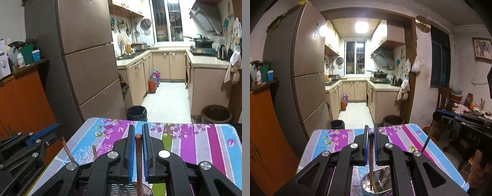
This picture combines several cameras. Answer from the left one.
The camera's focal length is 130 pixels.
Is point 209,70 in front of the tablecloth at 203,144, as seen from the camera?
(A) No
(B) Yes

A

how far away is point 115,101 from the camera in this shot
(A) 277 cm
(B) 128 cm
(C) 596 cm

B

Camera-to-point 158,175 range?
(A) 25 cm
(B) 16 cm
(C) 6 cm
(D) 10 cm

C

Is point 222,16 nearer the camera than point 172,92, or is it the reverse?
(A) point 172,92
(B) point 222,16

B

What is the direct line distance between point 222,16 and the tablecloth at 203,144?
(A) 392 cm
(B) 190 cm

B

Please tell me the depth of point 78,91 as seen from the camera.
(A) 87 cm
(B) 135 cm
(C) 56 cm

A

